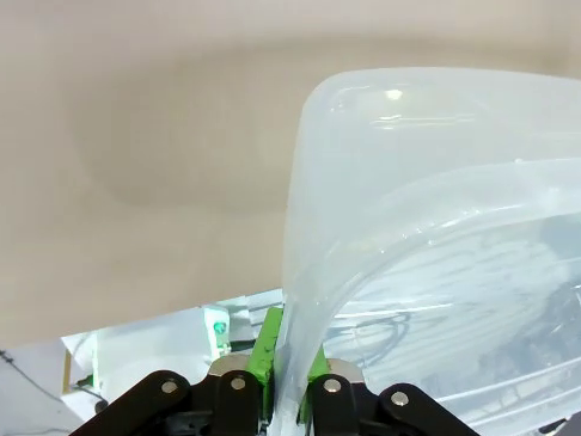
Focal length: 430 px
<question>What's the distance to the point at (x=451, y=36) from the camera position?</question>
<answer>26.1 cm</answer>
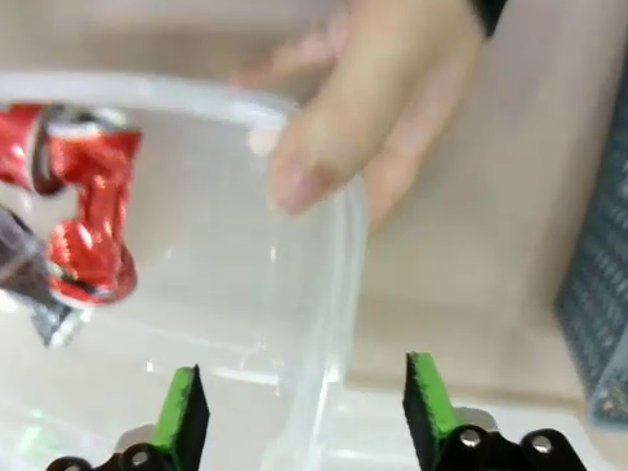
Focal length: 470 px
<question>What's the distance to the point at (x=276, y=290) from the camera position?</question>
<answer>37.7 cm</answer>
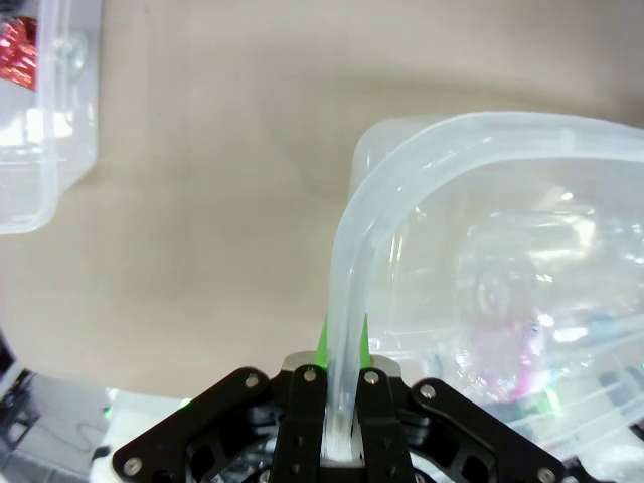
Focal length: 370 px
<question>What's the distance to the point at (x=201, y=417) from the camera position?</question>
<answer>9.2 cm</answer>
